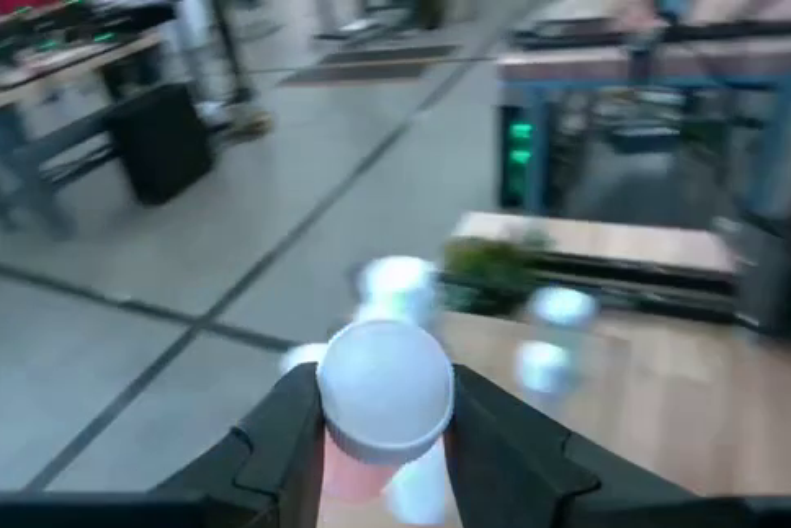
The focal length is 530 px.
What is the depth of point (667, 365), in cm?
52.5
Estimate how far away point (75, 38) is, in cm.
289.9
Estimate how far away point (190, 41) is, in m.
3.917
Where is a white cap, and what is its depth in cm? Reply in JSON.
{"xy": [384, 368], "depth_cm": 9.8}
